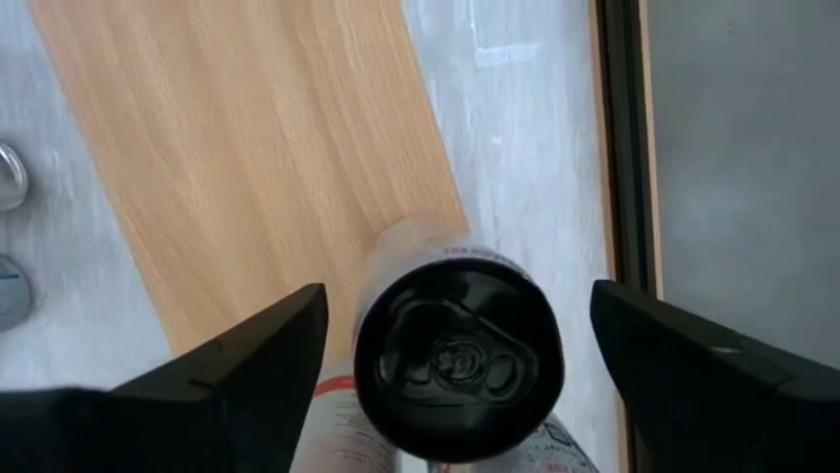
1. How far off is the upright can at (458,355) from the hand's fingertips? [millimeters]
12 mm
